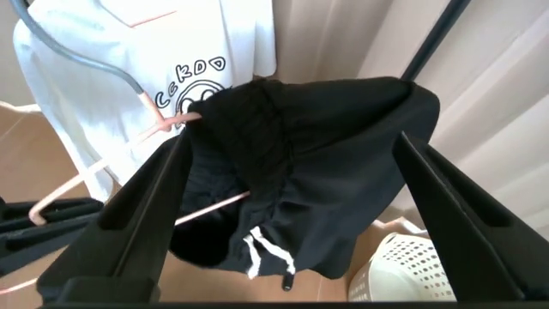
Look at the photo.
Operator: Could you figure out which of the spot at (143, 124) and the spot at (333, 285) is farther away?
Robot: the spot at (333, 285)
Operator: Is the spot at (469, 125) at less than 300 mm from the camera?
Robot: no
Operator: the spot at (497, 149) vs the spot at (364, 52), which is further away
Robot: the spot at (497, 149)
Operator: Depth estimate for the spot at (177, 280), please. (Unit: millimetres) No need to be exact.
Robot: approx. 1117 mm
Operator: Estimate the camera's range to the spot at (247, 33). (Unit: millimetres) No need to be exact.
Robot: approx. 576 mm
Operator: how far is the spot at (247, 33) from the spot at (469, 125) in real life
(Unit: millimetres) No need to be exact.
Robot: approx. 595 mm
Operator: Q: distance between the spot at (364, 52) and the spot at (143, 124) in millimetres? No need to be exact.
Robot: approx. 488 mm
